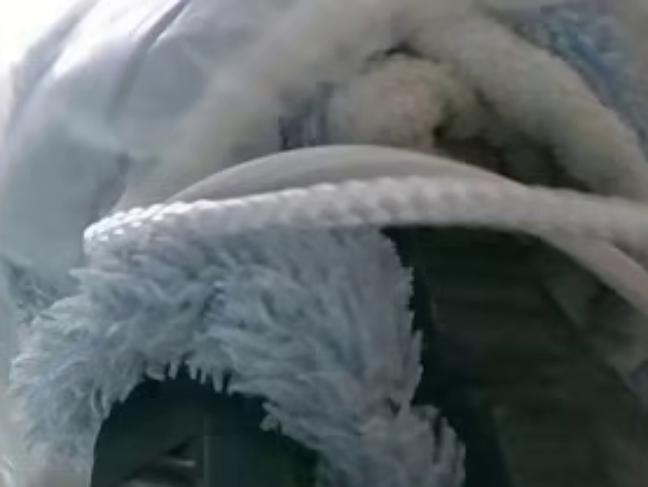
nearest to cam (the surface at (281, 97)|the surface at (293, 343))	the surface at (293, 343)
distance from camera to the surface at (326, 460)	6.5 cm
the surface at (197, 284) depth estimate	6.9 cm
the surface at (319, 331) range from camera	6.6 cm
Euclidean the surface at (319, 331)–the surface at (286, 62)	3.5 cm
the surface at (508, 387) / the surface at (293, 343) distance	1.5 cm
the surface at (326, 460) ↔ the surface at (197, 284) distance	1.5 cm
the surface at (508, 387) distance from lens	6.4 cm
